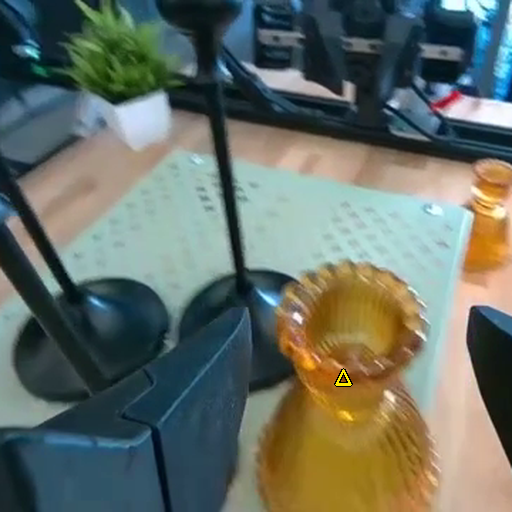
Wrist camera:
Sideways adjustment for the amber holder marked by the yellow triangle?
0.6 centimeters to the left
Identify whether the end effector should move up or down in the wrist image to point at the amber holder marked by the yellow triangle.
down
